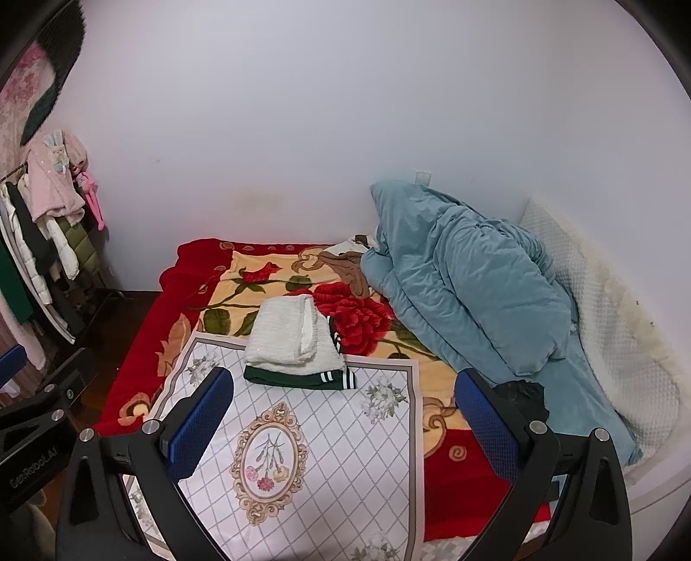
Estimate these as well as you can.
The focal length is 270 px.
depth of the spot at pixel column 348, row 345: 113.3 cm.
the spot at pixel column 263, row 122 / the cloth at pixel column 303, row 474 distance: 161.2 cm.
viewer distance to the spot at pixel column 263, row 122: 118.3 cm.
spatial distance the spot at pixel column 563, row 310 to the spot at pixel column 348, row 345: 97.2 cm.
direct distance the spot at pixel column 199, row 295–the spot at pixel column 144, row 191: 93.5 cm.
